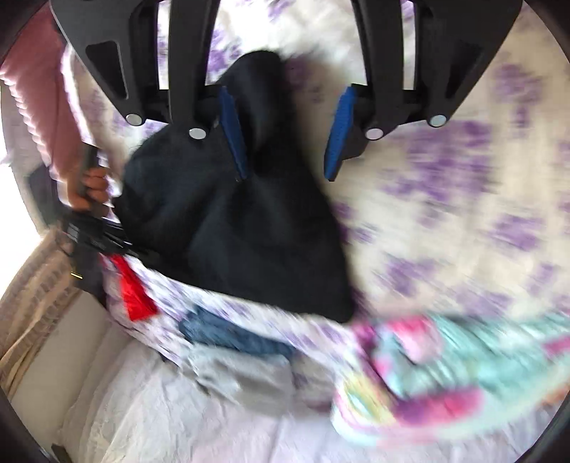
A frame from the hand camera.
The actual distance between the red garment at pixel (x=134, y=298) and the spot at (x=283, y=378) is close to 50.8 cm.
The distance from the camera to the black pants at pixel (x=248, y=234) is 17.3 cm.
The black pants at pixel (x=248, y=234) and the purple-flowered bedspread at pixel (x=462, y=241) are 16.4 cm apart.
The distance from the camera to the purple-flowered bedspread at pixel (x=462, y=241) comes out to 11.9 cm.
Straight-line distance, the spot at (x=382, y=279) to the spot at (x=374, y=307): 4.1 cm.
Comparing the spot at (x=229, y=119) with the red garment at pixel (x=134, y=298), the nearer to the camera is the spot at (x=229, y=119).
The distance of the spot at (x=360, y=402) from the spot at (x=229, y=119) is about 22.8 cm.
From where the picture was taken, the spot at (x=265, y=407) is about 36.3 cm away.
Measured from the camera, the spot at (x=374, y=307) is 18.6 cm away.
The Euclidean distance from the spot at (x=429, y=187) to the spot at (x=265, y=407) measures 50.6 cm.
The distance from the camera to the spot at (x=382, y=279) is 16.2 cm.
